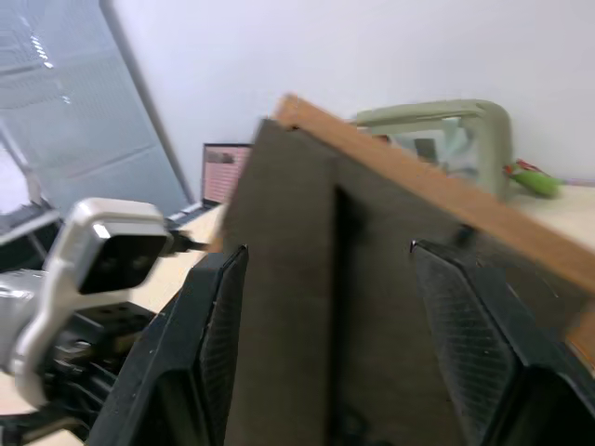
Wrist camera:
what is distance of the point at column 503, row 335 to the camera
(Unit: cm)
6.1 centimeters
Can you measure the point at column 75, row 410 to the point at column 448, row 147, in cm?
49.5 centimeters
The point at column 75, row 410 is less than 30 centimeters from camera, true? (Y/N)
Y
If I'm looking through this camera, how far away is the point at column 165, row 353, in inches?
2.4 inches
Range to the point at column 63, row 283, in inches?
7.1 inches
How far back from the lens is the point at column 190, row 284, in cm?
7.5 centimeters
